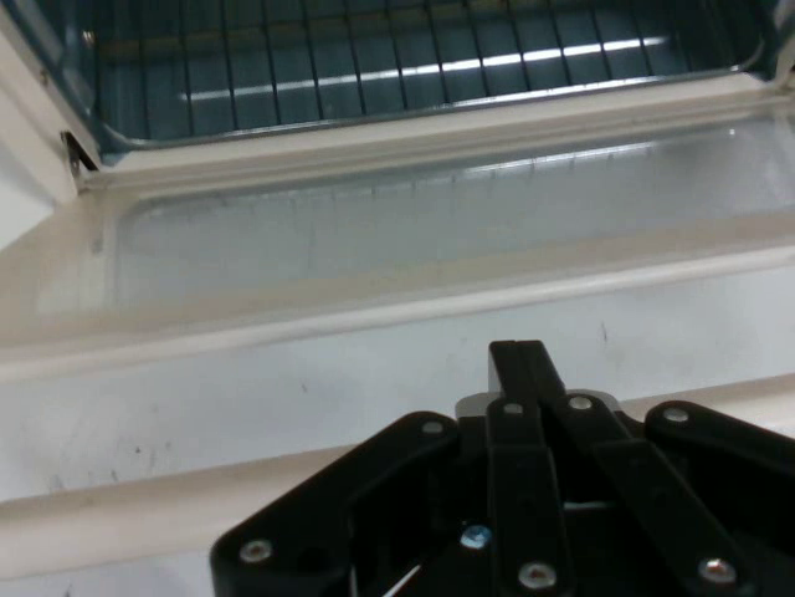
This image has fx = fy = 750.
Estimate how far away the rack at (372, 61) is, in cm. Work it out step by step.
True size ≈ 35.1 cm
Edges: (97, 70), (718, 70)
Apparent size = 718 − 97 = 621 px
Distance = focal length × true size ÷ apparent size = 750 × 35.1 ÷ 621 = 42.4 cm
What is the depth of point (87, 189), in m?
0.42
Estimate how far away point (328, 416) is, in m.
0.40
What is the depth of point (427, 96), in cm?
43.6
